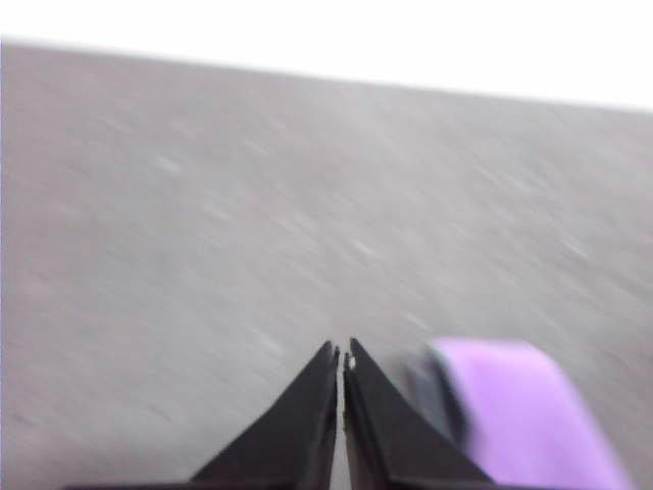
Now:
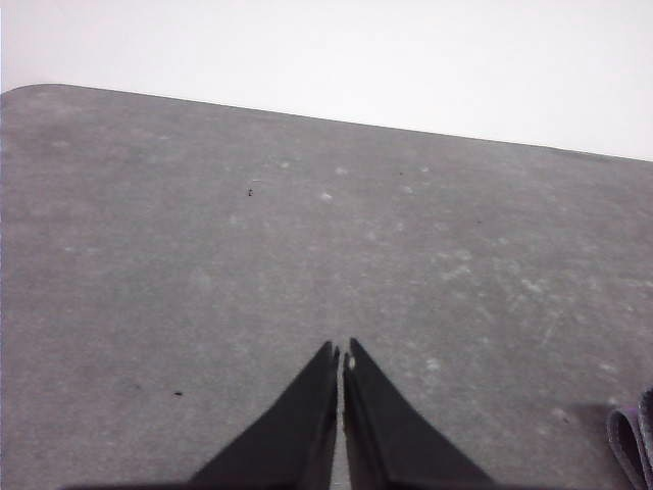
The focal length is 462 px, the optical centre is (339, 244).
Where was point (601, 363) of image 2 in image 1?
[407, 315]
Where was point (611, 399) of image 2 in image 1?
[410, 348]
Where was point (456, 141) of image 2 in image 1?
[308, 81]
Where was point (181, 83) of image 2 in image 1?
out of view
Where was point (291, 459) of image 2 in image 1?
on the gripper
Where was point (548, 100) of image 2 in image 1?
[392, 40]
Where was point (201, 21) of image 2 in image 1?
out of view
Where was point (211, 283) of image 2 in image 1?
[40, 288]
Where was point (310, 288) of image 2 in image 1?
[149, 279]
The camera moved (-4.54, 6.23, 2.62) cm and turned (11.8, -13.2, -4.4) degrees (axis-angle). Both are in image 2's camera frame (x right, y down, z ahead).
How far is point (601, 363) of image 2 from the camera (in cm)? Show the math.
In image 1: (407, 315)
Lens distortion: small
Without the rotation = (407, 315) rotated by (-11.8, 13.2, 4.4) degrees = (519, 436)
Shift in x = 519 − 601 = -82 px
Pixels from centre = 519 − 339 = 180 px
Depth = (focal length × move right − pixels from centre × move ahead) / shift = (462 × (-4.54) − 180 × 2.62) / (-82) = (-2097.48 − 471.6) / (-82) = -2569.08 / (-82) = 31.3 cm
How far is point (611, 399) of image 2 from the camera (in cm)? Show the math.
In image 1: (410, 348)
Lens distortion: small
Without the rotation = (410, 348) rotated by (-11.8, 13.2, 4.4) degrees = (522, 476)
Shift in x = 522 − 611 = -89 px
Pixels from centre = 522 − 339 = 183 px
Depth = (focal length × move right − pixels from centre × move ahead) / shift = (462 × (-4.54) − 183 × 2.62) / (-89) = (-2097.48 − 479.46) / (-89) = -2576.94 / (-89) = 29.0 cm
